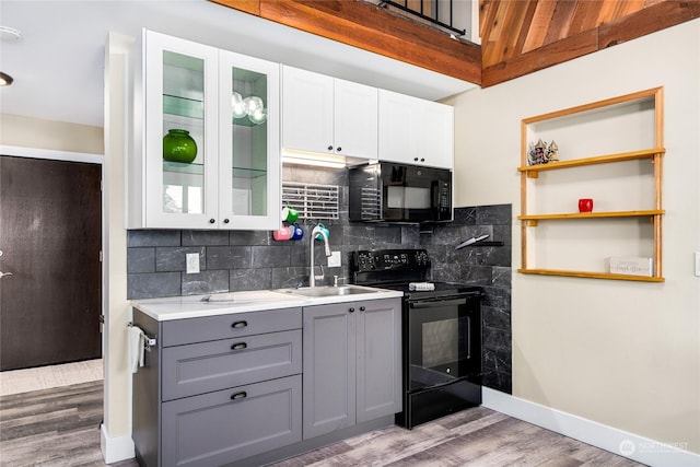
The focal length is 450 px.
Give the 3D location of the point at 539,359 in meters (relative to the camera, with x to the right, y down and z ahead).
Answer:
(1.24, 0.82, 2.95)

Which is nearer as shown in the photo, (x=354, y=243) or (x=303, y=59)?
(x=303, y=59)

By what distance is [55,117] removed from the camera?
4.18 m

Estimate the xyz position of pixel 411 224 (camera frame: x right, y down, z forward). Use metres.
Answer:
(0.51, -0.07, 3.71)

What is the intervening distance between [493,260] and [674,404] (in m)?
1.29

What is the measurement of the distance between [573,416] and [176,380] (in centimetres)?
232

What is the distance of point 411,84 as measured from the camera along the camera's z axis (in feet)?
10.7

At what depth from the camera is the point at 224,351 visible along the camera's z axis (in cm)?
221

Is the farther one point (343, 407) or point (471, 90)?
point (471, 90)

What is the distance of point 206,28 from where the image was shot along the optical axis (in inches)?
94.7

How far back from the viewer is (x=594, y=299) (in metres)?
2.67

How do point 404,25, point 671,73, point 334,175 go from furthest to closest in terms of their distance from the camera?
1. point 334,175
2. point 404,25
3. point 671,73

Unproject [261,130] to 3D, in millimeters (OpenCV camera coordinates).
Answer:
(-515, -601, 2633)

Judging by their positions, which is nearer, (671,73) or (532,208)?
(671,73)

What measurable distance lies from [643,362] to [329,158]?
2.20 meters

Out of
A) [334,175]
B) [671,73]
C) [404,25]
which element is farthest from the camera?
[334,175]

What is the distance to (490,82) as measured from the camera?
3.24m

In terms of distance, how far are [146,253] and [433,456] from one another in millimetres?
1986

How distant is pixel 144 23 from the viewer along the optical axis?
2.34m

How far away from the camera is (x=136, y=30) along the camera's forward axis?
7.95ft

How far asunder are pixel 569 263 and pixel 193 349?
230 cm

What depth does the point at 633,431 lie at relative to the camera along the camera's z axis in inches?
98.2

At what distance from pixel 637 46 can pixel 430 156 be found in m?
1.40
